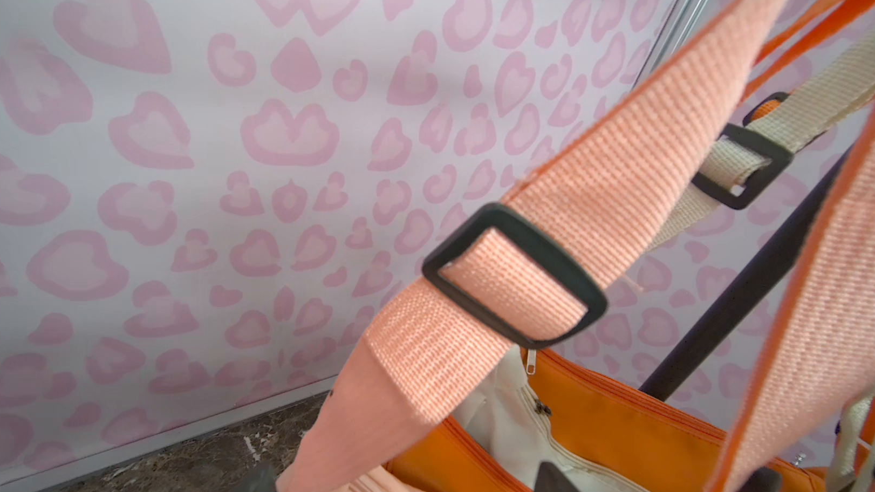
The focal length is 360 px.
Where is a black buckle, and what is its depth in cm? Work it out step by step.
Pixel: (496, 217)
Edges: (455, 231), (578, 332)
Apparent span = sqrt((578 - 455)**2 + (332 - 231)**2) = 159 px
Actual span ~ 4.2 cm
Distance = focal length * actual span / apparent span = 360 * 4.2 / 159 = 9.5 cm
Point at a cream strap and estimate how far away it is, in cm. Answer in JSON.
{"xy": [820, 101], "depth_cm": 15.0}
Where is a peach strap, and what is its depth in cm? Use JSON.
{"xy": [600, 197], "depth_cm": 8.5}
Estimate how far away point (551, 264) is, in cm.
8.9
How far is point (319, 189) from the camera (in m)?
0.428
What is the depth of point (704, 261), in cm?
60.6
